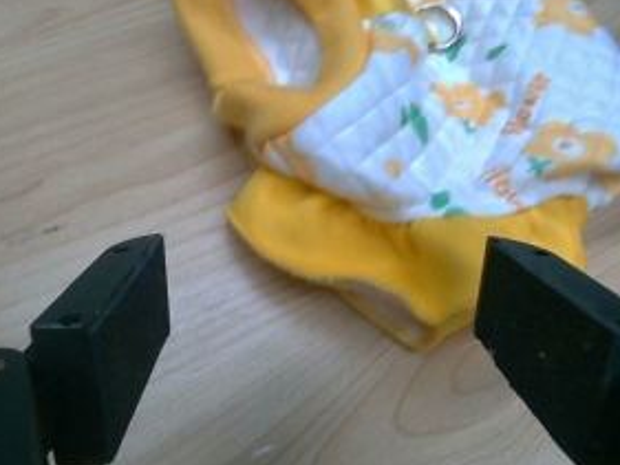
> I want to know how far the orange hem at (385, 254) is from the camera. (Unit: millimeters) Reply in plain English.
The orange hem at (385, 254) lies at roughly 151 mm from the camera.
> Let me know the depth of pixel (334, 12). (Unit: millimeters) Reply in plain English.
From where the picture was taken, pixel (334, 12) is about 178 mm away.
> How do pixel (453, 280) and pixel (519, 175) compare, which is closer to the camera? Reply in plain English.
For pixel (453, 280) versus pixel (519, 175), closer to the camera is pixel (453, 280).
> In this photo, does pixel (588, 139) lie less than 80 mm from the point the shot was taken from? True or false?
False
> Say the depth of pixel (38, 188). (Unit: millimeters) Reply in plain English.
From where the picture was taken, pixel (38, 188) is about 159 mm away.
